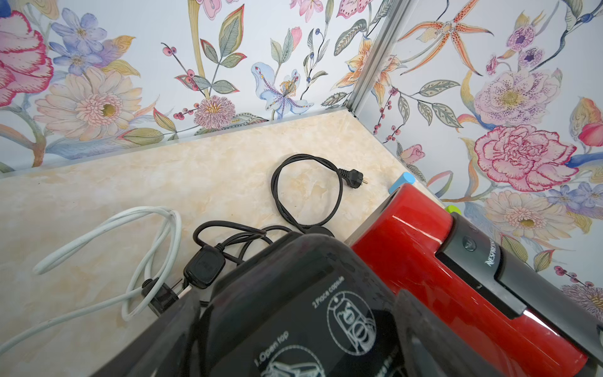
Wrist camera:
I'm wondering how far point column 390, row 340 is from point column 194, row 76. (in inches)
Close to 17.7 inches.
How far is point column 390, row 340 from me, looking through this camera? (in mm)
Close to 87 millimeters.
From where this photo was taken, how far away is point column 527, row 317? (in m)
Close to 0.167 meters.
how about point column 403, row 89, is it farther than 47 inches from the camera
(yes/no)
no
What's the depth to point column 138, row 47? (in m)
The camera is 0.314 meters from point column 138, row 47.
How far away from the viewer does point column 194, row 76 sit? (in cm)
38.7 centimeters.
